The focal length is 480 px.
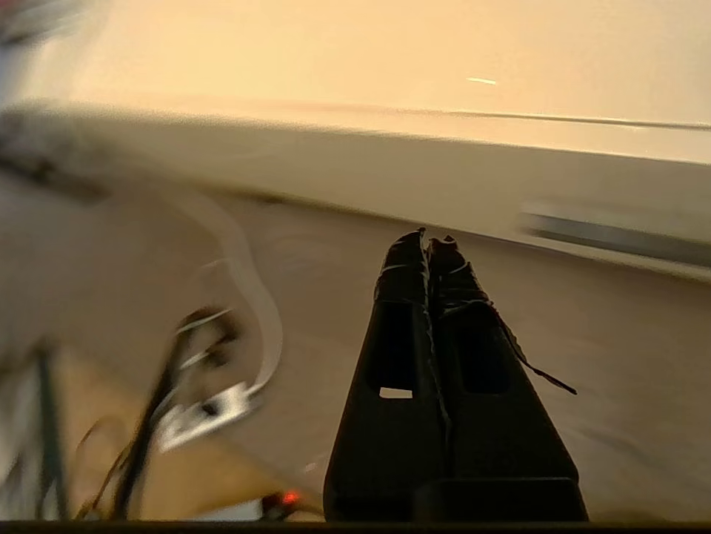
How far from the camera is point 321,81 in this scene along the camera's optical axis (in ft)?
1.528

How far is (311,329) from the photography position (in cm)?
87.0

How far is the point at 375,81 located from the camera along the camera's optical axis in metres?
0.433

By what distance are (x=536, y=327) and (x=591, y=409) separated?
0.406ft

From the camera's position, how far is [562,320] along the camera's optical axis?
2.099 feet

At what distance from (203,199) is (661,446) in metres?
0.959

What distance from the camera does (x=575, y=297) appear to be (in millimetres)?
636

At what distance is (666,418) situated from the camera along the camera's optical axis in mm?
551

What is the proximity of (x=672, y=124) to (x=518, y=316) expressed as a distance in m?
0.406

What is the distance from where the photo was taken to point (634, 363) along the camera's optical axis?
580mm

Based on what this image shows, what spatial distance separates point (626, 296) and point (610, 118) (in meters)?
0.356

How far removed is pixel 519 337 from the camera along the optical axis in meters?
0.667

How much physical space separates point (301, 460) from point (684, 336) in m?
0.606

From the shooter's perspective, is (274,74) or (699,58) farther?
(274,74)

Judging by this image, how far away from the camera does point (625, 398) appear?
579mm

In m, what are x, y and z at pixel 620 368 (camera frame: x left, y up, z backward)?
(-0.333, -0.127, -0.589)

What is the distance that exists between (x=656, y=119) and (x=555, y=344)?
393 millimetres

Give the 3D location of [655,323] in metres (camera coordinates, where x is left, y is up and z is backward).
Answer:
(-0.370, -0.069, -0.576)

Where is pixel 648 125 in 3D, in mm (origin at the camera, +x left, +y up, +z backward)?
(-194, 93, -310)
